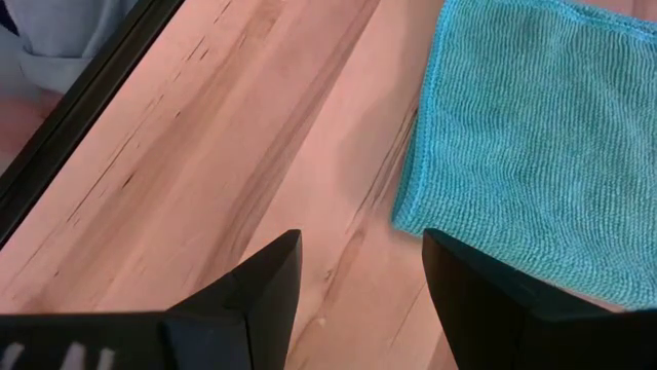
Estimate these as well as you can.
**Question:** Range to pixel (336,99)?
A. 770 mm
B. 1689 mm
C. 351 mm
D. 160 mm
**Answer:** D

**Question:** Give the 3D distance separating pixel (269,25) and pixel (474,343).
A. 93 mm
B. 168 mm
**Answer:** B

**Question:** Next: pixel (474,343) or pixel (97,211), which is closer to the camera?
A. pixel (97,211)
B. pixel (474,343)
**Answer:** B

**Question:** I'd like the distance from the camera to pixel (269,25).
A. 689 mm
B. 173 mm
C. 345 mm
D. 1376 mm
**Answer:** B

**Question:** What distance is pixel (361,148) from the camera at?
A. 231 mm
B. 154 mm
**Answer:** B

**Question:** What is the depth value of pixel (384,159)?
A. 152 mm
B. 84 mm
**Answer:** A

**Question:** From pixel (336,99), how far is pixel (567,36)?
A. 124 mm
B. 734 mm
C. 225 mm
D. 406 mm
**Answer:** A

**Question:** Tell me the distance from the viewpoint to pixel (567,36).
A. 83 mm
B. 169 mm
**Answer:** B

